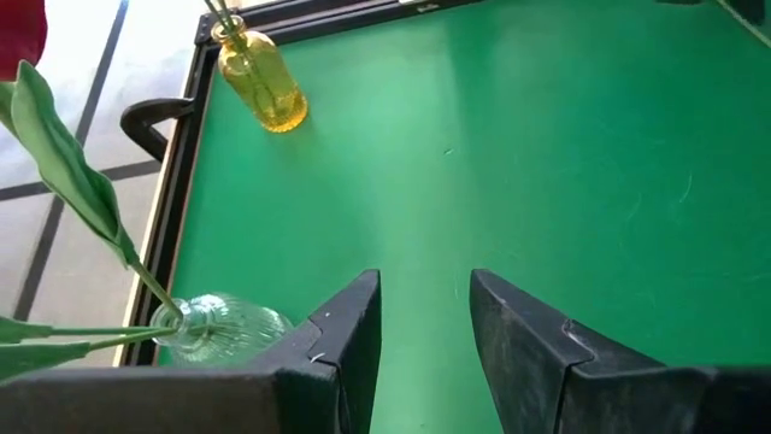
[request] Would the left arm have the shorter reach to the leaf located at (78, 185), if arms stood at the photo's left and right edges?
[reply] yes
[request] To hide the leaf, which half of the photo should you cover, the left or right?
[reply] left
